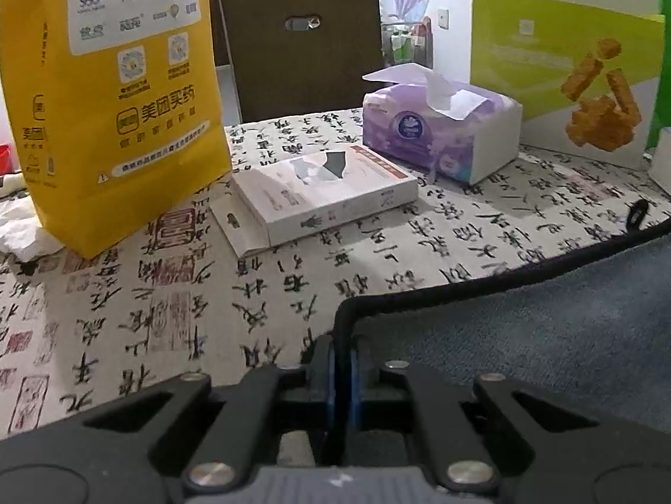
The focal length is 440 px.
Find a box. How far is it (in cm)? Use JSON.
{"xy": [274, 204], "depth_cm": 32.6}
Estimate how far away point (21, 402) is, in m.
0.20
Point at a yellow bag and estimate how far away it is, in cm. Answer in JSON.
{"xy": [114, 116], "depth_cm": 27.7}
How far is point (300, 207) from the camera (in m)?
0.32
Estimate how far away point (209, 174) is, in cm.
39.9
